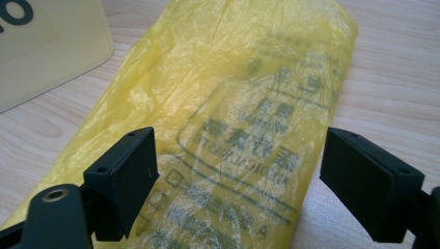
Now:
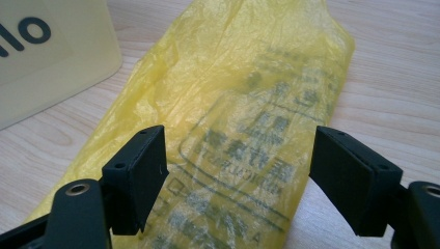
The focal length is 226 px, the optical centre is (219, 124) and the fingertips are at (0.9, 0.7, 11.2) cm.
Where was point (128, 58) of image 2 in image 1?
[120, 45]
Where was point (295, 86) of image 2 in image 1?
[299, 72]
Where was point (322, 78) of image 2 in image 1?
[326, 63]
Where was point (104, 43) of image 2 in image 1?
[94, 27]
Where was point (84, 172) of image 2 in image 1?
[74, 164]
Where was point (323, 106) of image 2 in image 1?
[328, 92]
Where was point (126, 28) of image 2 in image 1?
[117, 14]
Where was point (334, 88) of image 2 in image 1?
[339, 74]
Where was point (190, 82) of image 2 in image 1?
[187, 68]
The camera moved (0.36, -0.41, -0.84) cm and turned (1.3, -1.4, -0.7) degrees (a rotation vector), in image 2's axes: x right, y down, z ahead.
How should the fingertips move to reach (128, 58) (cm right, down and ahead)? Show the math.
Match in image 1: (120, 45)
Lens distortion: small
Corrected for the turn = (120, 45) rotated by (-1.3, 1.4, 0.7) degrees = (128, 50)
Disparity in y = 50 − 58 = -8 px, too small to triangulate
Depth ≈ 19.6 cm
Right of the camera = (x − centre x) × depth ÷ focal length = (128 − 219) × 19.6 ÷ 226 = -7.9 cm
Down from the camera = (y − centre y) × depth ÷ focal length = (58 − 124) × 19.6 ÷ 226 = -5.7 cm
Offset = (right, down, depth) − fingertips = (-7.9, -5.7, 19.6) − (0.9, 0.7, 11.2) = (-8.8, -6.4, 8.4) cm
If I closed now, would that point be between the fingertips? no
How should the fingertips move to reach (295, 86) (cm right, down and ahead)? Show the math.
Match in image 1: (299, 72)
Lens distortion: small
Corrected for the turn = (299, 72) rotated by (-1.3, 1.4, 0.7) degrees = (305, 78)
Disparity in x = 305 − 295 = 10 px
Pixels from centre = 305 − 219 = 86 px
Depth = (focal length × move right − pixels from centre × move ahead) ÷ disparity = (226 × 0.36 − 86 × (-0.84)) ÷ 10 = (81.36 − (-72.24)) ÷ 10 = 153.6 ÷ 10 = 15.4 cm
Right of the camera = (x − centre x) × depth ÷ focal length = (295 − 219) × 15.4 ÷ 226 = 5.2 cm
Down from the camera = (y − centre y) × depth ÷ focal length = (86 − 124) × 15.4 ÷ 226 = -2.6 cm
Offset = (right, down, depth) − fingertips = (5.2, -2.6, 15.4) − (0.9, 0.7, 11.2) = (4.3, -3.3, 4.2) cm
If I closed now, would that point be between the fingertips? no
